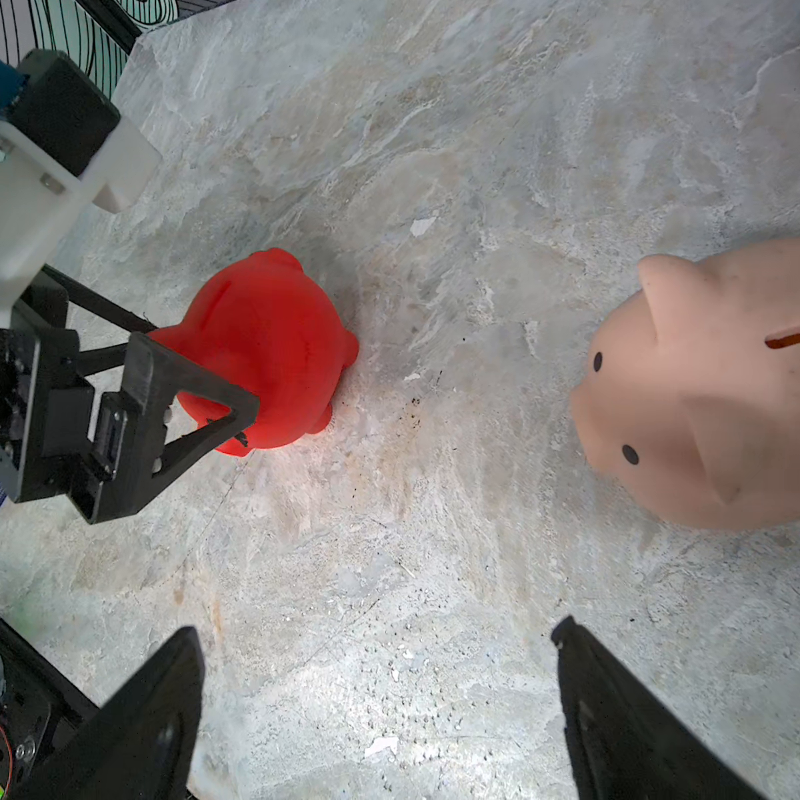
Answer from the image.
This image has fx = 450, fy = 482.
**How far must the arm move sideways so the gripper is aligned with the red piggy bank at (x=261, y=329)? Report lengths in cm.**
6.6 to the left

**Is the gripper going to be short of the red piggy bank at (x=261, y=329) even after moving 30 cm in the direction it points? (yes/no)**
No.

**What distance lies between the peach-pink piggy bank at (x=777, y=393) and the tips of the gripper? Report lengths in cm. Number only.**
14.7

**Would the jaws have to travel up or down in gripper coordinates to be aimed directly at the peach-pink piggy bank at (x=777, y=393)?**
up

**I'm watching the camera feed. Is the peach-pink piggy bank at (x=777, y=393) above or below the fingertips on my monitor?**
Above.

